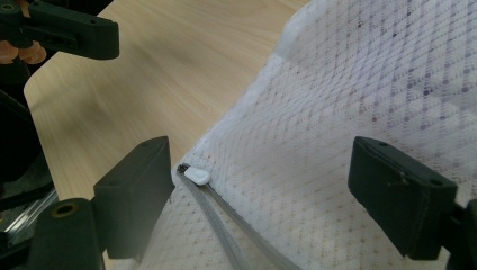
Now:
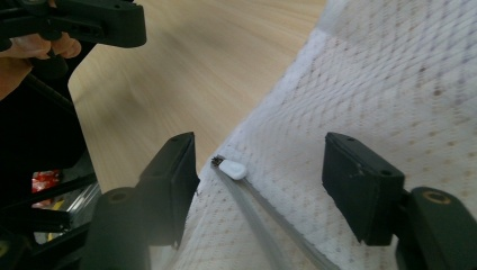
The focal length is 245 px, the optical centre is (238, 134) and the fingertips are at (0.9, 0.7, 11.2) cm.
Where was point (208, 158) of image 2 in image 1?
[174, 165]
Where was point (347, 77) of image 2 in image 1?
[298, 95]
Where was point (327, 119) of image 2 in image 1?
[280, 131]
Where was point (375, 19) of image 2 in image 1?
[320, 50]
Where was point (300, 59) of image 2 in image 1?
[260, 78]
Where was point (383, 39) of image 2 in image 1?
[326, 67]
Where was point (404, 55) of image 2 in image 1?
[340, 81]
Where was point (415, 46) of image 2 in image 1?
[348, 74]
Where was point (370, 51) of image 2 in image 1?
[316, 75]
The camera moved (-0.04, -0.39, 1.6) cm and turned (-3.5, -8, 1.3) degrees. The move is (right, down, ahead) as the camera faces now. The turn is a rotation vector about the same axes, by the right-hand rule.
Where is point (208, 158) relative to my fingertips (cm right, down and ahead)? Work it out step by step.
In image 1: (174, 165)
Lens distortion: small
Without the rotation = (174, 165) rotated by (3.5, 8, -1.3) degrees = (210, 150)
Disparity in y = 150 - 158 = -8 px, too small to triangulate
Estimated depth ~ 17.6 cm
Right of the camera = (x - centre x) * depth / focal length = (208 - 238) * 17.6 / 245 = -2.2 cm
Down from the camera = (y - centre y) * depth / focal length = (158 - 134) * 17.6 / 245 = 1.7 cm
From the fingertips = (right, down, depth) - fingertips = (-2.2, 1.7, 17.6) - (0.9, 0.7, 11.2) = (-3.1, 1.0, 6.4) cm
Between the fingers? no
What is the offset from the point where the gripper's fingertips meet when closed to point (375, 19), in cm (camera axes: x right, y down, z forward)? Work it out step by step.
In image 1: (320, 50)
Lens distortion: small
Without the rotation = (320, 50) rotated by (3.5, 8, -1.3) degrees = (360, 25)
Disparity in x = 360 - 375 = -15 px
Pixels from centre = 360 - 238 = 122 px
Depth = (focal length * move right - pixels from centre * move ahead) / disparity = (245 * (-0.04) - 122 * 1.6) / (-15) = (-9.8 - 195.2) / (-15) = -205 / (-15) = 13.7 cm
Right of the camera = (x - centre x) * depth / focal length = (375 - 238) * 13.7 / 245 = 7.7 cm
Down from the camera = (y - centre y) * depth / focal length = (19 - 134) * 13.7 / 245 = -6.4 cm
From the fingertips = (right, down, depth) - fingertips = (7.7, -6.4, 13.7) - (0.9, 0.7, 11.2) = (6.8, -7.1, 2.5) cm
Between the fingers? no
